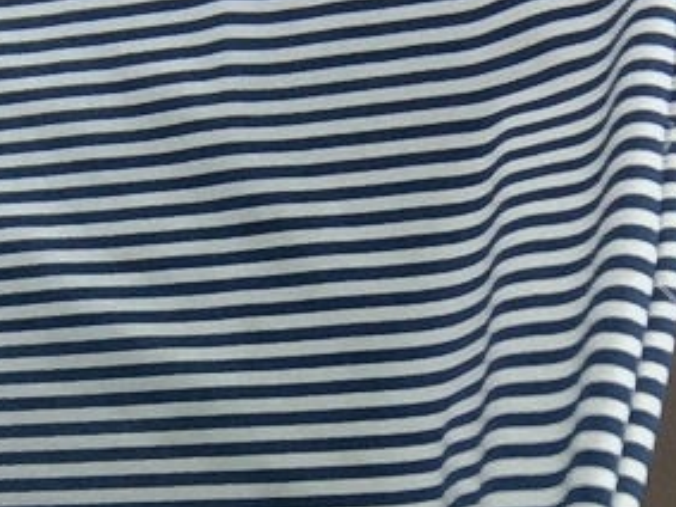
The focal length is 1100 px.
Q: distance between the spot at column 447, row 89 and the spot at column 658, row 1 in cm? Answer in JSON.
=> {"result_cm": 4.9}
How far away from the viewer does the spot at column 658, row 1 sit in cm? Answer in JSON.
=> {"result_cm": 22.7}
I'd like the distance from the camera to the spot at column 447, row 89. Give it in cm. Answer in JSON.
=> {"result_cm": 24.8}
Roughly how far is the spot at column 507, row 391 from the spot at column 254, row 1 in the actual scene in cm? Answer in JSON.
=> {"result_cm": 11.2}
Quick one: the spot at column 254, row 1 or the spot at column 593, row 419, which is farther out from the camera? Answer in JSON.
=> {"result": "spot at column 254, row 1"}
Let me know the depth of the spot at column 507, row 391. Give it in cm. Answer in JSON.
=> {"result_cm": 21.1}
